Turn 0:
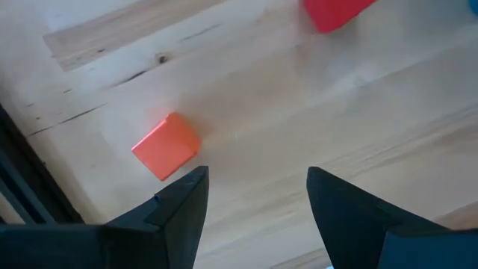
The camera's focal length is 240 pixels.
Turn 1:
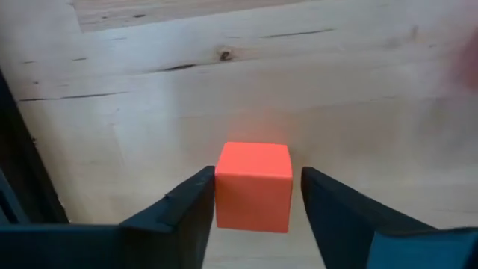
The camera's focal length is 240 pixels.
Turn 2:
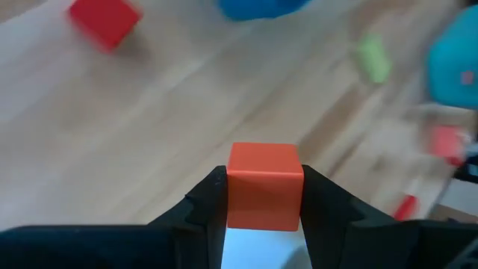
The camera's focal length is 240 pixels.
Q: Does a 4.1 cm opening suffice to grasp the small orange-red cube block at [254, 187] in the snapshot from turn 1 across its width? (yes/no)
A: Yes
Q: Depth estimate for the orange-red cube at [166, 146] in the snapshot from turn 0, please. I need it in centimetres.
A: Seen from the camera, the orange-red cube at [166, 146] in the snapshot from turn 0 lies at a depth of 14.8 cm.
